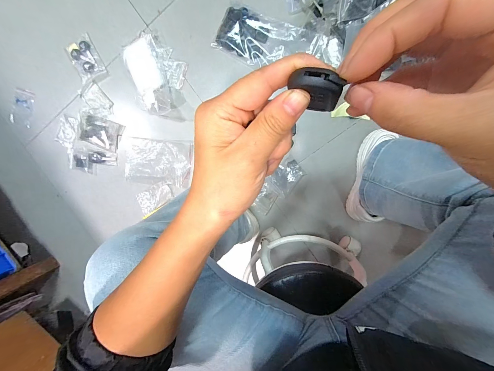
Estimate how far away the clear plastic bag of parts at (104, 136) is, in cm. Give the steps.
Endpoints: (79, 124), (120, 139)
True size ≈ 14.0 cm
Size in the image = sqrt((120 - 79)^2 + (139 - 124)^2) = 44 px
Focal length ≈ 220 px
Depth = focal length * true size / size in the image = 220 * 14.0 / 44 = 70.0 cm
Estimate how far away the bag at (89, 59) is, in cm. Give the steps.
Endpoints: (82, 36), (103, 78)
True size ≈ 14.9 cm
Size in the image = sqrt((103 - 82)^2 + (78 - 36)^2) = 47 px
Depth = focal length * true size / size in the image = 220 * 14.9 / 47 = 69.7 cm
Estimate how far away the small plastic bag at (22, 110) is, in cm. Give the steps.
Endpoints: (26, 90), (19, 125)
True size ≈ 12.1 cm
Size in the image = sqrt((26 - 19)^2 + (125 - 90)^2) = 36 px
Depth = focal length * true size / size in the image = 220 * 12.1 / 36 = 73.9 cm
